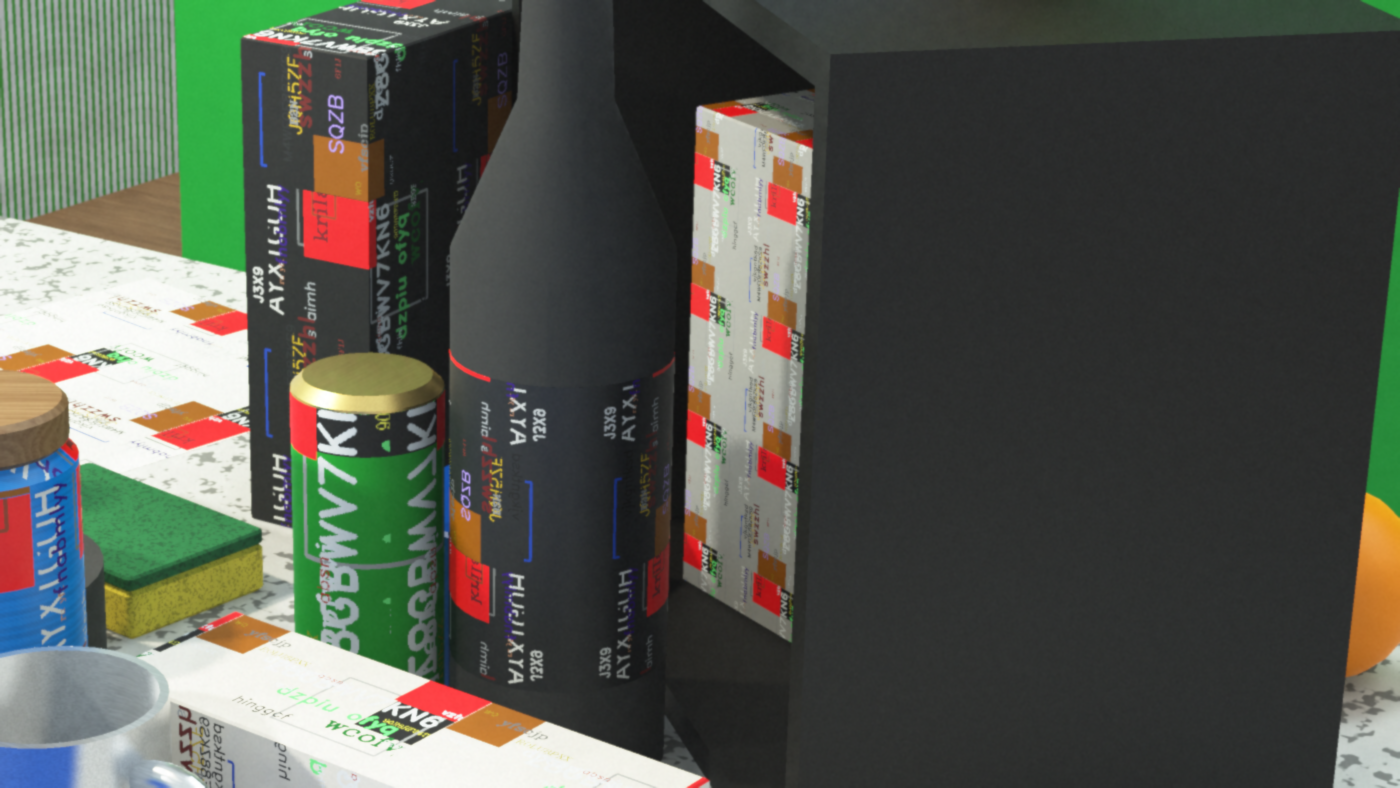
### What's the as-the-crow-flies distance from the surface at (1312, 526) to the can at (370, 509)?
31.5 centimeters.

### How far back from the lens is the can at (370, 509)?
103.7 centimeters.

### Estimate how far from the lens the surface at (1312, 526) is.
98.0 centimeters.

### Is the surface at (322, 212) or is the surface at (72, 581) the farther one from the camera?
The surface at (322, 212).

### From this vantage point, how far off is the surface at (490, 43)?
125.3 centimeters.

